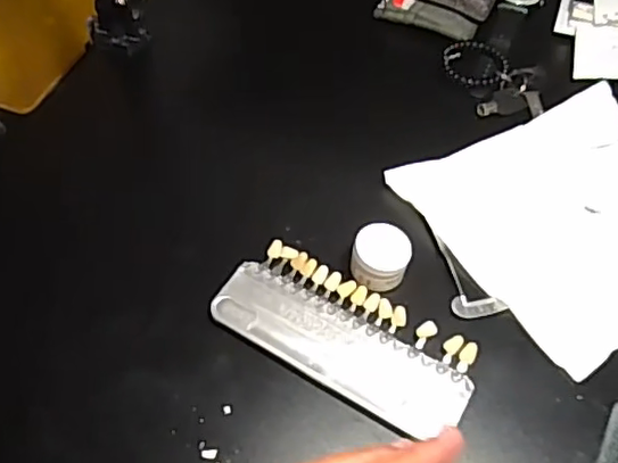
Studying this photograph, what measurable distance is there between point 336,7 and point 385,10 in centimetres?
21.9

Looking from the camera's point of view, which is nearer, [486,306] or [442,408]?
[442,408]

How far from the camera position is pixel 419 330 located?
0.395 m

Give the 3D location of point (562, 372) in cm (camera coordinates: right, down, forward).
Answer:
(14.1, 7.8, 39.1)

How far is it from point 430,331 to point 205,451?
0.143m

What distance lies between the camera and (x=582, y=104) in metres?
0.485

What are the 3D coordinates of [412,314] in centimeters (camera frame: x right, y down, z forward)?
(6.0, 4.8, 40.1)

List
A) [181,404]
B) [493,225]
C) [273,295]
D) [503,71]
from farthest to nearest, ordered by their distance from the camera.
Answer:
[503,71], [493,225], [273,295], [181,404]

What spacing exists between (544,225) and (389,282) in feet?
0.390

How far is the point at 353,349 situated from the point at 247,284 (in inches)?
2.94

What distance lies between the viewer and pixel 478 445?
0.364 m

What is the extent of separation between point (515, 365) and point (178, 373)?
19.1cm

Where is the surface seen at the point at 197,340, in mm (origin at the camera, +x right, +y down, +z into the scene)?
(-65, 63, 387)

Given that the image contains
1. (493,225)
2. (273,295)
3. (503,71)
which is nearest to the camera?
(273,295)

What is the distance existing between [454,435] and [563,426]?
0.132m

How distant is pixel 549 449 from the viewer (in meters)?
0.365

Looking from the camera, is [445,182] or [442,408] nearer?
[442,408]

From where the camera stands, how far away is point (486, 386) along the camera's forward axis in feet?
1.263

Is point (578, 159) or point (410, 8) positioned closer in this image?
point (578, 159)

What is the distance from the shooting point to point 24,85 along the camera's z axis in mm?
636

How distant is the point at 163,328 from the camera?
1.290ft

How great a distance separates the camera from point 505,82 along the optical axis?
0.530 meters

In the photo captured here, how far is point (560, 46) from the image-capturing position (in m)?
0.575
